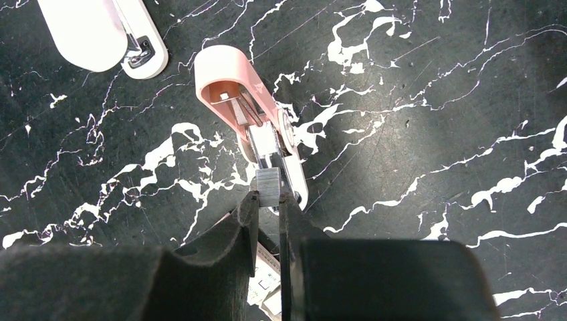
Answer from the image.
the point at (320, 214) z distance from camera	19 centimetres
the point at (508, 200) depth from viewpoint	17 centimetres
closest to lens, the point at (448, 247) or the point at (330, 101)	The point at (448, 247)
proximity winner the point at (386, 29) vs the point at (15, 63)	The point at (386, 29)
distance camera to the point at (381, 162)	17 centimetres
